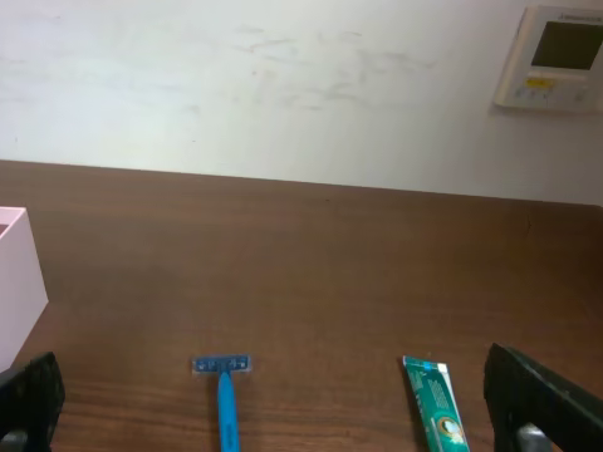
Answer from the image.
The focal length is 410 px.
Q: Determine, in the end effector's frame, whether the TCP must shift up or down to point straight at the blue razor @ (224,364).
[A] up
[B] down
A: B
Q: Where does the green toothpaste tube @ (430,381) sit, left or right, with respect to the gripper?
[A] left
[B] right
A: B
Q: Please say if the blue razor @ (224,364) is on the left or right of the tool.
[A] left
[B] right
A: A
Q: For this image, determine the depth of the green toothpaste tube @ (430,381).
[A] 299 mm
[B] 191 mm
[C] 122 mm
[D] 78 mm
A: A
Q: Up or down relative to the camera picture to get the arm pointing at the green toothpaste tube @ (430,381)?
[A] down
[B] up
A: A
